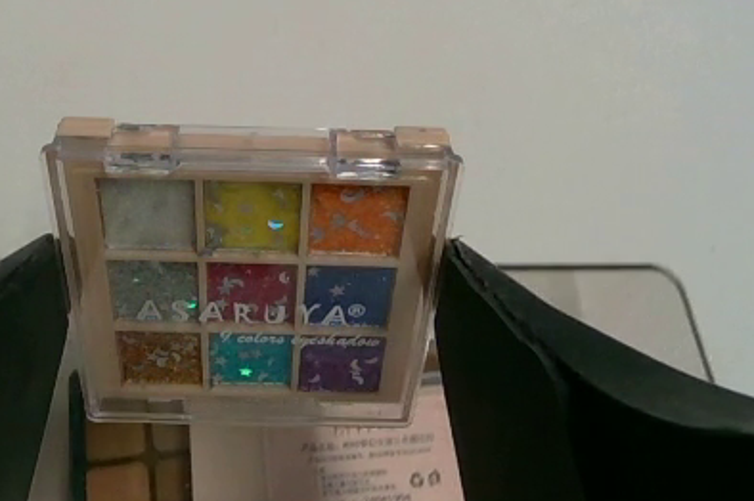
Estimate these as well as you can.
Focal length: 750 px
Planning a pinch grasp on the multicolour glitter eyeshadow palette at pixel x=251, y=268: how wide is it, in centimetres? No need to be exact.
My estimate is 7 cm.
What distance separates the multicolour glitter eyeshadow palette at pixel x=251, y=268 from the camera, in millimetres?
The depth is 137 mm.
